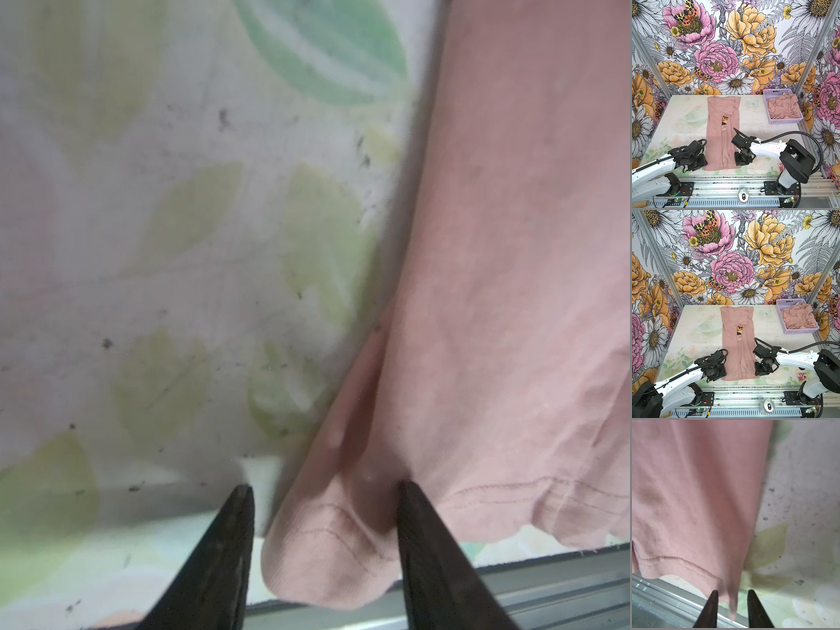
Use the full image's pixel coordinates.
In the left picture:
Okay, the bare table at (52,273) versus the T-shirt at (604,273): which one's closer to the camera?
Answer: The bare table, it seems.
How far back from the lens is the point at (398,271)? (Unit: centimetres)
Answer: Close to 8.6 cm.
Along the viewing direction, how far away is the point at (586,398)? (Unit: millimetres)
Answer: It's 113 mm away.
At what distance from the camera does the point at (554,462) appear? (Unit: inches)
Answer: The point at (554,462) sits about 4.9 in away.
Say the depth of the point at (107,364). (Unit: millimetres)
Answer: The camera is 76 mm from the point at (107,364).
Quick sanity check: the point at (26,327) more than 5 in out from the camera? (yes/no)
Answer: No
